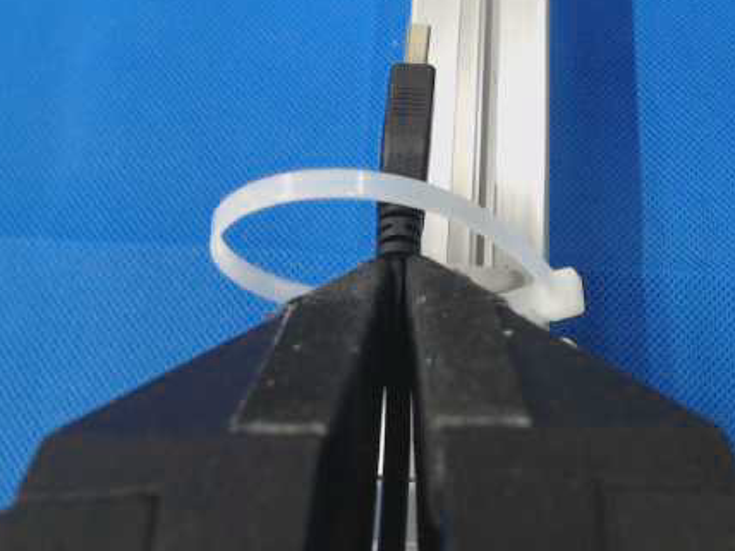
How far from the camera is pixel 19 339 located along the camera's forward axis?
0.777 feet

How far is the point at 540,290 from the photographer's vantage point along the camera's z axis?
0.193 meters

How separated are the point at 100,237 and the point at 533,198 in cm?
9.6

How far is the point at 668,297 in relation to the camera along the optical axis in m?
0.233

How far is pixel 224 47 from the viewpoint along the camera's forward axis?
0.881ft

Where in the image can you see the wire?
(407, 124)

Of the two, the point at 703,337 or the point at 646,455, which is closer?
the point at 646,455

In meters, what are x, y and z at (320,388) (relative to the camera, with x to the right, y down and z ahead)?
(-0.004, 0.009, 0.093)

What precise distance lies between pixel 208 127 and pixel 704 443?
0.195 m

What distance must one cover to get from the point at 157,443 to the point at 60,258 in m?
0.175

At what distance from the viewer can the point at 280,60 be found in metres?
0.266

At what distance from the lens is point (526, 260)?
7.11 inches

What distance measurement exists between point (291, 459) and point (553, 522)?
0.71 inches

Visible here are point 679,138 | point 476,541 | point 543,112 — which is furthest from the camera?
point 679,138

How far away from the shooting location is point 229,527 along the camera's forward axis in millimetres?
70

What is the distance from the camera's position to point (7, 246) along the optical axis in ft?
0.811

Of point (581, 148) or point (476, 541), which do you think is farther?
point (581, 148)

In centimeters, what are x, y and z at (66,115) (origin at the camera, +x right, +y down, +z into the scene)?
(-7.0, -3.7, 26.2)
